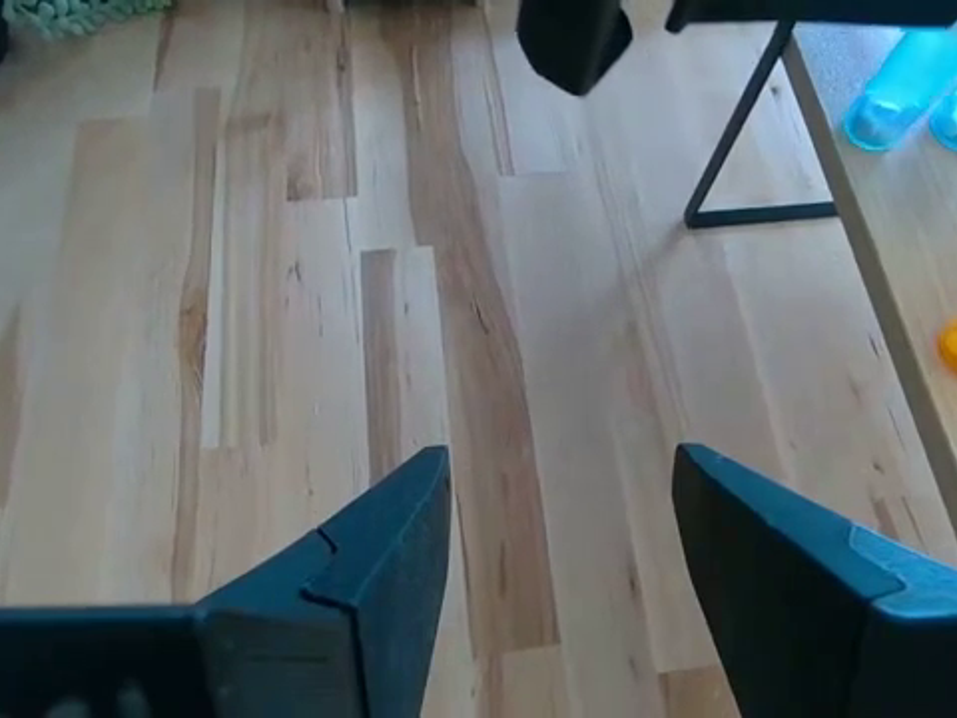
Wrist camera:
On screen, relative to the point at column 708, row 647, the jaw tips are higher.
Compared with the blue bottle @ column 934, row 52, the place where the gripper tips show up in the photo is lower.
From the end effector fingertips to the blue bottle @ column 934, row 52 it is 21.6 cm.
